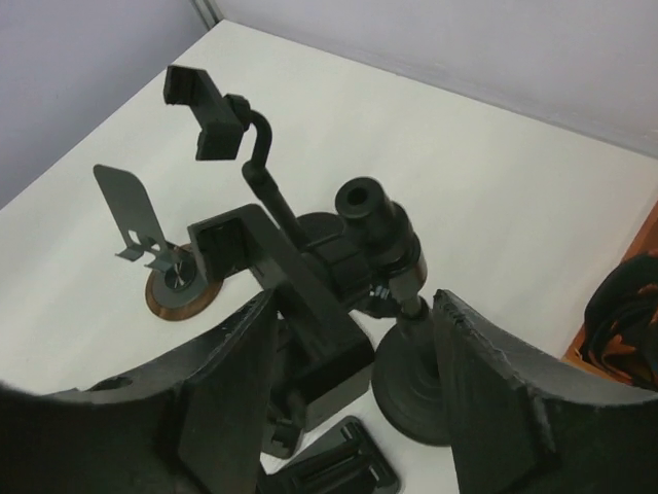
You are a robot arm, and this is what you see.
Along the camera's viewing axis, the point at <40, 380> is 19.3 in out.
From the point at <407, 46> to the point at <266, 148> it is 12.5 in.
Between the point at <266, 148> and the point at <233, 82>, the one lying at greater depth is the point at <233, 82>.
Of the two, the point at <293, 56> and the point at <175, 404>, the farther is the point at <293, 56>.
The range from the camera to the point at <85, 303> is 20.9 in.
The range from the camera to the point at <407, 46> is 21.7 in.
